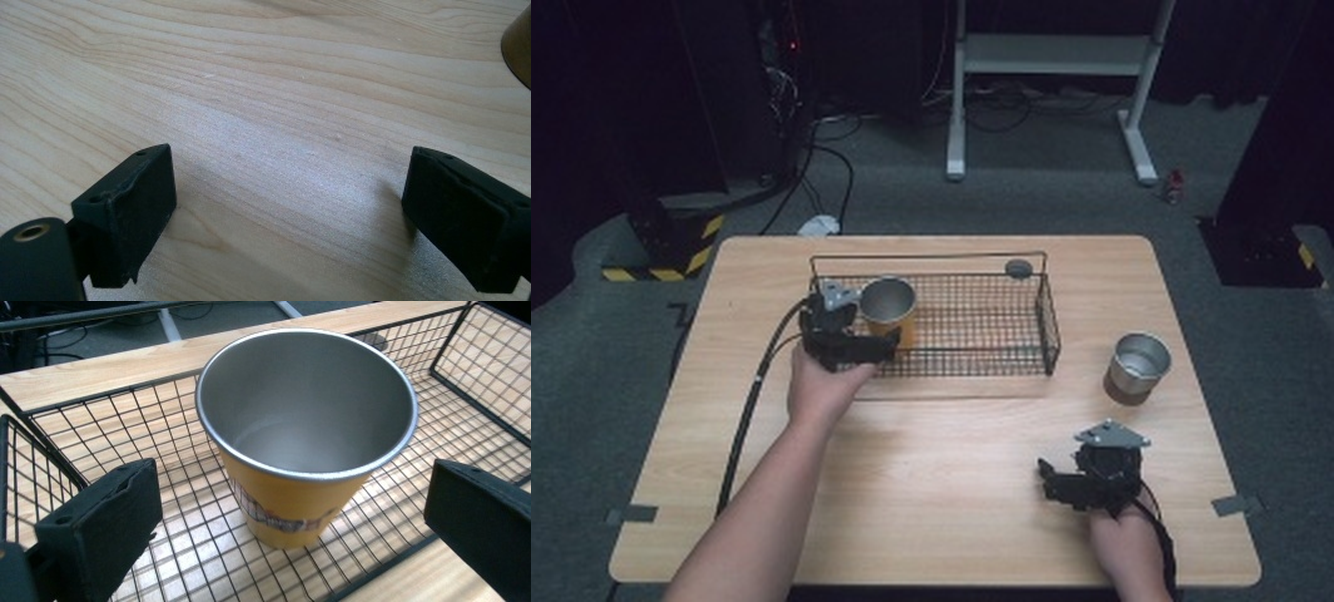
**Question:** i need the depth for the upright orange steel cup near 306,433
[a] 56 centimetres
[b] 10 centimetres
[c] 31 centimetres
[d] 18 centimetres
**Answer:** [d]

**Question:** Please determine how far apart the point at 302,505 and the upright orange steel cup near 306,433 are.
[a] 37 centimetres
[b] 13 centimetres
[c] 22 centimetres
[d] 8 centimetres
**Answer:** [d]

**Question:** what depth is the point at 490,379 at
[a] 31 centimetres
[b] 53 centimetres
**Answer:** [a]

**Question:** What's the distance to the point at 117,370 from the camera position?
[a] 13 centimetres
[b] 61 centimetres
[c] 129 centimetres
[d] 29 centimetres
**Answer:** [d]

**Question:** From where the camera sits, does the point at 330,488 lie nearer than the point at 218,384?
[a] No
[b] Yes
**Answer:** [b]

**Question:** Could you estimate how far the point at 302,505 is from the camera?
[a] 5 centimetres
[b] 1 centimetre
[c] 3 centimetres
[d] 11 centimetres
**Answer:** [d]

